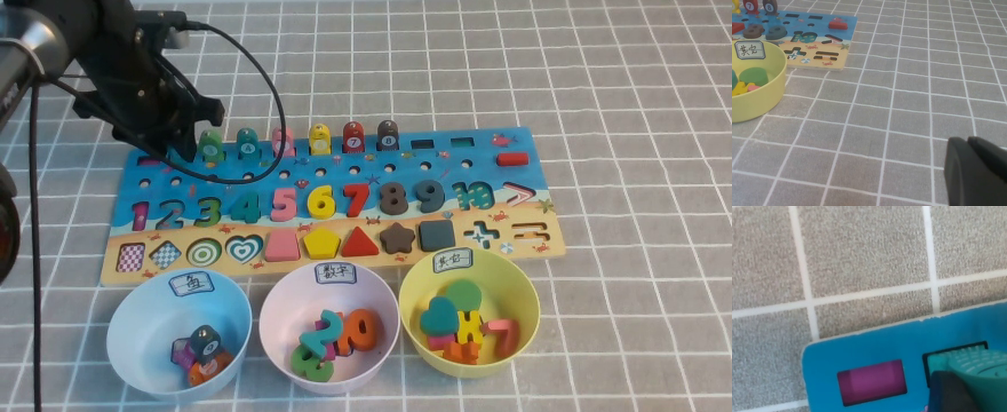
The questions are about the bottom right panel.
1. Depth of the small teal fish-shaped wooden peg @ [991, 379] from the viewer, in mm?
99
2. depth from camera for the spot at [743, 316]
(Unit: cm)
13.4
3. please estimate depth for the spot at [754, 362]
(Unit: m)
0.136
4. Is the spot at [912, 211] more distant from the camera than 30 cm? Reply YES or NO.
NO
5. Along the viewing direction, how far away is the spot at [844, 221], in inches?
5.3
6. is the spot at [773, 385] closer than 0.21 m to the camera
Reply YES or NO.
YES
